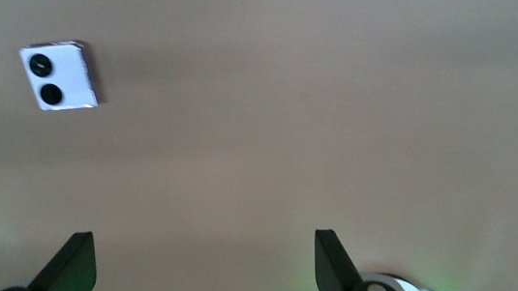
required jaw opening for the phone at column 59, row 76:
0.079 m.
